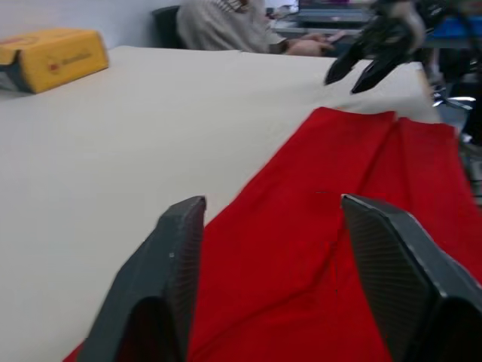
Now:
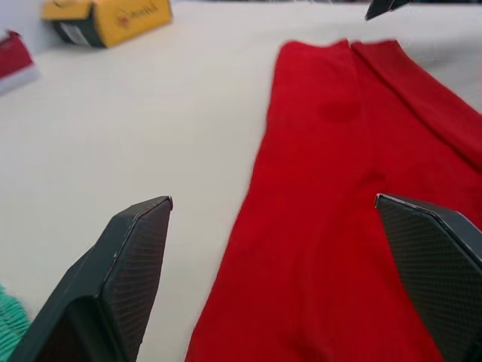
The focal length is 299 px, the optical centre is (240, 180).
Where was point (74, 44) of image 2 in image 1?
[1, 88]
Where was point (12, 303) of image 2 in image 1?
out of view
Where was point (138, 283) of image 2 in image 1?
on the gripper
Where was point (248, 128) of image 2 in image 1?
[154, 177]
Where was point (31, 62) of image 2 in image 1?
out of view
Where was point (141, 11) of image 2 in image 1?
[73, 58]
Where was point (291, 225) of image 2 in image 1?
hidden
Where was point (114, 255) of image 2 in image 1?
on the gripper
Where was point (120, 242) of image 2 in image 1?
on the gripper
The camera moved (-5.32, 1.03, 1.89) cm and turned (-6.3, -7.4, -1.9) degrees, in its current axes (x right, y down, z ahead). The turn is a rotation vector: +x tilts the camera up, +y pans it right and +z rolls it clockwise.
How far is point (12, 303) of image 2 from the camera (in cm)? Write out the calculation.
In image 1: out of view, so can't triangulate
Depth ≈ 15.3 cm
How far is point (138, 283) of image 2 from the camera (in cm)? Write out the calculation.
In image 1: it moves with the camera, so can't triangulate
Depth ≈ 7.0 cm
